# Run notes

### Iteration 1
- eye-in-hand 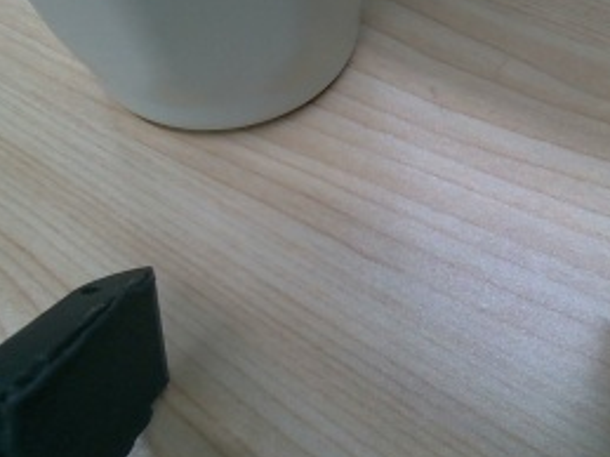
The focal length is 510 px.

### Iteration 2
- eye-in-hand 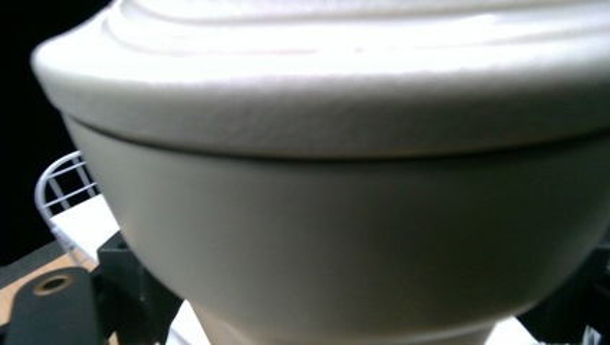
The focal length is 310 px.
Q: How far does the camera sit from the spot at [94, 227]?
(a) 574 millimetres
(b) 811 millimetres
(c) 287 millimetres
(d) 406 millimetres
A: (c) 287 millimetres
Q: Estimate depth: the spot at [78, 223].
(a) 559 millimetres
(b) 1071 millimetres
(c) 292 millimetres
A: (c) 292 millimetres
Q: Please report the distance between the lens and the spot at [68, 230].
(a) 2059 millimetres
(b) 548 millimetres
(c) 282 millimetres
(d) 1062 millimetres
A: (c) 282 millimetres
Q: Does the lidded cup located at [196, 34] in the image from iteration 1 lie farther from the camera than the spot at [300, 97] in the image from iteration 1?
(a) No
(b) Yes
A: (a) No
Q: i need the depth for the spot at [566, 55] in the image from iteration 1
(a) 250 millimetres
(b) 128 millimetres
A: (b) 128 millimetres
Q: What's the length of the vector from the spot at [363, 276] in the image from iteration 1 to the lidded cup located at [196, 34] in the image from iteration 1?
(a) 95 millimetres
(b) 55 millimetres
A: (b) 55 millimetres
